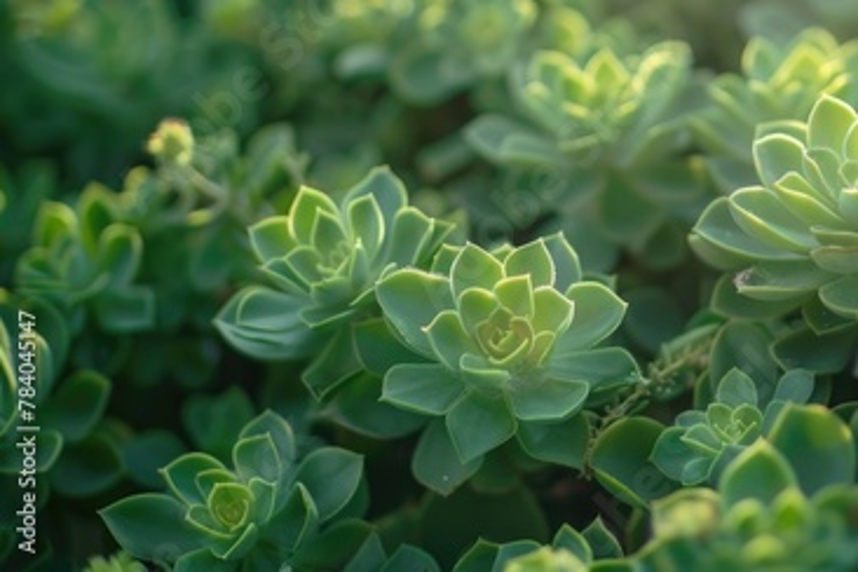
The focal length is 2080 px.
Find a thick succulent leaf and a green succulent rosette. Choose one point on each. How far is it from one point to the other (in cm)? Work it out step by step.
Thick succulent leaf: pixel (151, 528), depth ≈ 54.3 cm
Green succulent rosette: pixel (838, 209), depth ≈ 52.0 cm
Difference across the image ≈ 19.6 cm
Depth difference = 54.3 - 52.0 = 2.3 cm
Distance = √(difference across the image² + depth difference²) = √(19.6² + 2.3²) = 19.7 cm
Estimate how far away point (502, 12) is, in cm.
65.6
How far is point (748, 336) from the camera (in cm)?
54.4
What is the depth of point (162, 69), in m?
0.702
